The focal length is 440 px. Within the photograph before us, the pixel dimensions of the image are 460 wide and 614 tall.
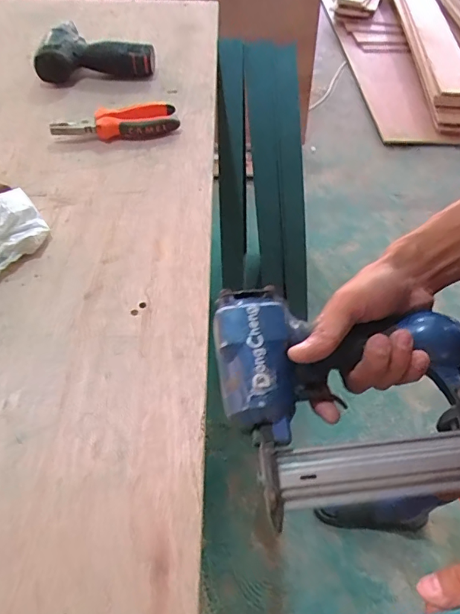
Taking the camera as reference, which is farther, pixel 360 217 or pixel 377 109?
pixel 377 109

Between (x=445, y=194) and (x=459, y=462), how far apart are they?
1786 mm

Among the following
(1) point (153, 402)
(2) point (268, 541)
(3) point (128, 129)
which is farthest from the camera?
(2) point (268, 541)

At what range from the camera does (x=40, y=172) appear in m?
0.600

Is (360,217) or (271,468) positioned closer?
(271,468)

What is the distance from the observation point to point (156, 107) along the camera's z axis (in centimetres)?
65.4

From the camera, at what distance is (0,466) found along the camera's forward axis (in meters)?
0.349

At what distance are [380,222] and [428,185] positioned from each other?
39.6cm

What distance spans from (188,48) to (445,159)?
1.505 metres

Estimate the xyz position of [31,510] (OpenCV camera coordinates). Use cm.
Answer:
(-14.8, 15.1, 33.0)

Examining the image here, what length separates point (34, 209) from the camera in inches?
19.90

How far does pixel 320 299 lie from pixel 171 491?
53.34 inches

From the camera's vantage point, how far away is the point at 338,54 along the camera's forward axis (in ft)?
7.854

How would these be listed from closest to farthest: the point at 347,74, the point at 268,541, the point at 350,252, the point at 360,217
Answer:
the point at 268,541
the point at 350,252
the point at 360,217
the point at 347,74

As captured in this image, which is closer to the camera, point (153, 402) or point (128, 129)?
point (153, 402)

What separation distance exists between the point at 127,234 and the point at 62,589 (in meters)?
0.353

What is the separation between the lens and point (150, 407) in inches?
15.03

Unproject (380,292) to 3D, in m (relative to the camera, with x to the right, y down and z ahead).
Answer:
(0.117, -0.011, 0.345)

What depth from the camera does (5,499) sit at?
33.4 centimetres

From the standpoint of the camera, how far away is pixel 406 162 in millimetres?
1958

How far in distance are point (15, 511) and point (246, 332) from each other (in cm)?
21.6

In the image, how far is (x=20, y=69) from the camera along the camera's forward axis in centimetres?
71.7

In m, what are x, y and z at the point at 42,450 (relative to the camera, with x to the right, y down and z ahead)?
(-0.151, 0.115, 0.357)
